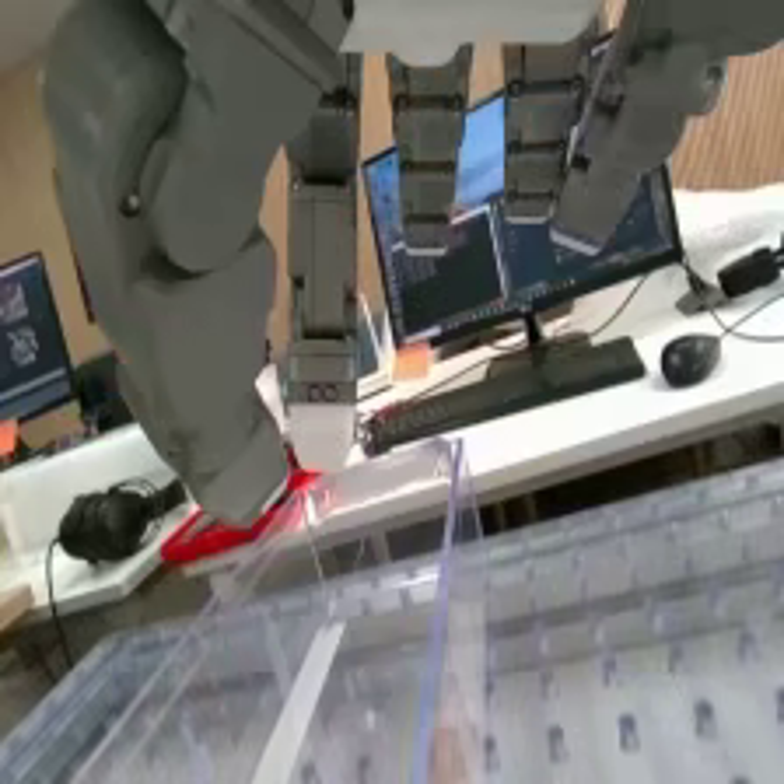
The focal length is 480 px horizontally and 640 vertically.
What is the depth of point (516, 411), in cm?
74.8
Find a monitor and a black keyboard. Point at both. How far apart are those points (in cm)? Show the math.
Monitor: pixel (36, 379), depth ≈ 132.6 cm
Black keyboard: pixel (558, 372), depth ≈ 78.6 cm
Difference in the image plane ≈ 126.9 cm
Depth difference = 132.6 - 78.6 = 54.0 cm
Straight-line distance = √(difference in the image plane² + depth difference²) = √(126.9² + 54.0²) = 137.9 cm
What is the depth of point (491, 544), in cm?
30.4
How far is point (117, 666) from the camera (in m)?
0.341
